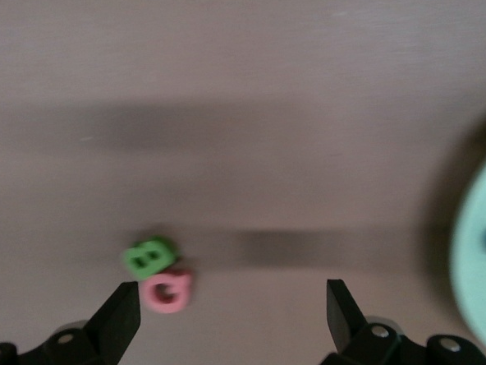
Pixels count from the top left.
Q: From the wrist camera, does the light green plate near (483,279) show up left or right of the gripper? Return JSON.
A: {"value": "right"}
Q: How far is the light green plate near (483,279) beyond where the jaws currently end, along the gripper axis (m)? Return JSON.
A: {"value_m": 0.034}
